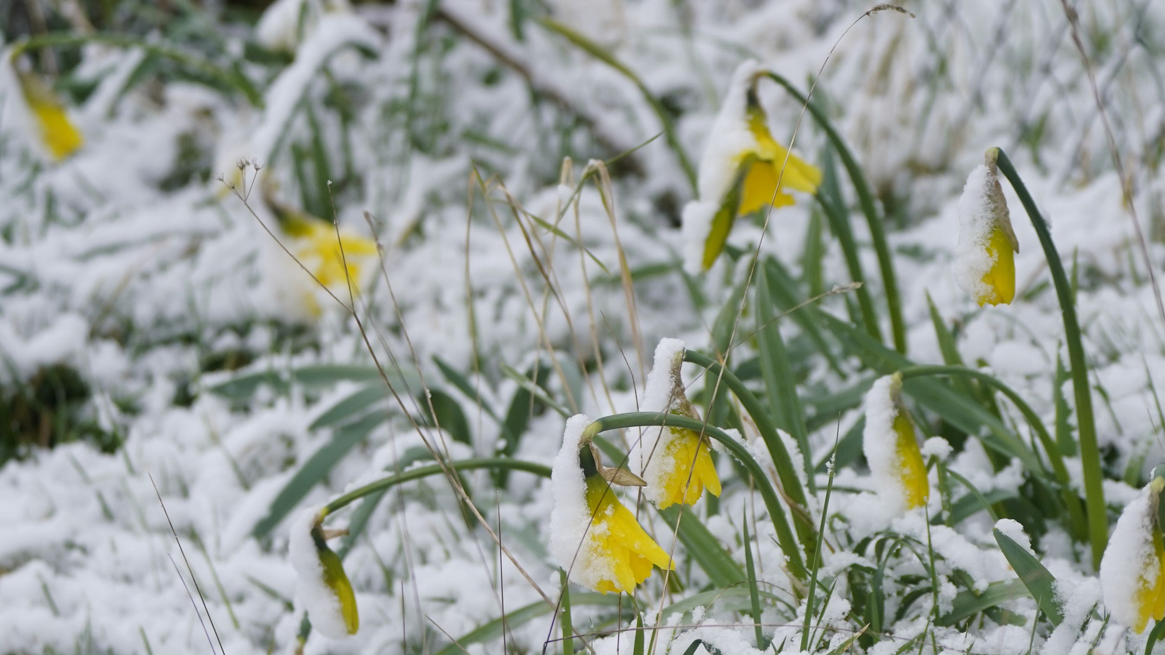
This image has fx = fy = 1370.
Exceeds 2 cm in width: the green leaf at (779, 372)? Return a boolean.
false
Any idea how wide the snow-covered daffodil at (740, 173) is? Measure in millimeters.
41 mm or so.
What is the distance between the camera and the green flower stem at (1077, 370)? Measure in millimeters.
The green flower stem at (1077, 370) sits about 441 mm away.
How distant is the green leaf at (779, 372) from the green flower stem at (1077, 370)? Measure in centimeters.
~11.6 cm
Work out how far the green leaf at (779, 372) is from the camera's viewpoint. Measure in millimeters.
Looks like 515 mm.
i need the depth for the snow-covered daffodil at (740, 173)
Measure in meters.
That's 0.478 m.
